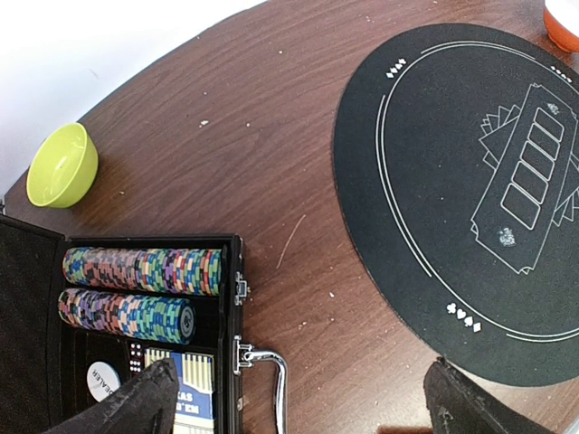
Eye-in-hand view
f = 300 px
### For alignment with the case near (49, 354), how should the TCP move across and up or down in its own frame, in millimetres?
Shift 266 mm left and 133 mm down.

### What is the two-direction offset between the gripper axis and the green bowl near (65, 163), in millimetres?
You'd move 318 mm left and 28 mm up.

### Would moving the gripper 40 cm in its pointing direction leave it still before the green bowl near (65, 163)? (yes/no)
no

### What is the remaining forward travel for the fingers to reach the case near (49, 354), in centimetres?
About 8.2 cm along the axis.

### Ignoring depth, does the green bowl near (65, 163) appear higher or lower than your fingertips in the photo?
The green bowl near (65, 163) is higher in the photo.

